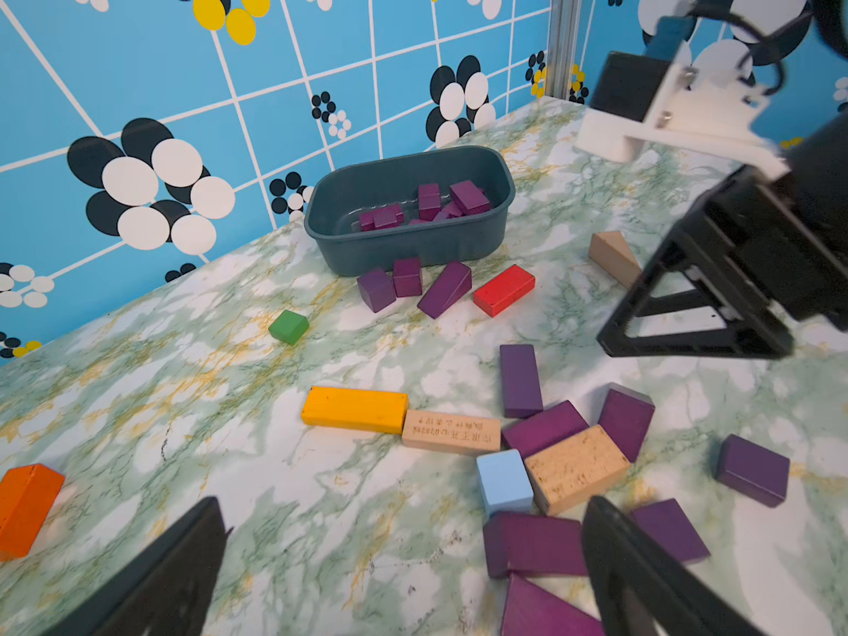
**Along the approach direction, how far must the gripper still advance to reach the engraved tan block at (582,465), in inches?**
4.3in along the approach axis.

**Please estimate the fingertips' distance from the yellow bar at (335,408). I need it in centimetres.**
23.0cm, roughly.

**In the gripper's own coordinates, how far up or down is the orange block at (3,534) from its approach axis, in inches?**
The up/down move of the end effector in its own frame that lines it up with the orange block at (3,534) is 7.1in down.

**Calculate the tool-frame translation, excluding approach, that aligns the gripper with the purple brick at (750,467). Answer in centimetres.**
The in-plane displacement from the gripper axis to the purple brick at (750,467) amounts to 22.9cm to the right and 10.6cm down.

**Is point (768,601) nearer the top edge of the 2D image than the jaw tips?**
No.

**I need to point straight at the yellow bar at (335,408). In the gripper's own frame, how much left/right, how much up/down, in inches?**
To center the yellow bar at (335,408) on the tool axis, the gripper moves 2.0in to the left and 5.0in down.

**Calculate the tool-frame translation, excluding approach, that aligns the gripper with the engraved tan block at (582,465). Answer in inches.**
It's 4.9in to the right and 4.3in down in the gripper's frame.

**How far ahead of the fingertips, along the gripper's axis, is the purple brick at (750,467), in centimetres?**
The purple brick at (750,467): 10.5cm.

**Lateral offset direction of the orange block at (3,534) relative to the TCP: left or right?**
left

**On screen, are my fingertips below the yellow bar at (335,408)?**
Yes.

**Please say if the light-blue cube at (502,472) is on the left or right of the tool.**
That's right.

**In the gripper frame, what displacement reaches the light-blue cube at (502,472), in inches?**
The hand-frame displacement from the fingertips to the light-blue cube at (502,472) is 2.9in to the right, 4.6in down and 4.4in forward.

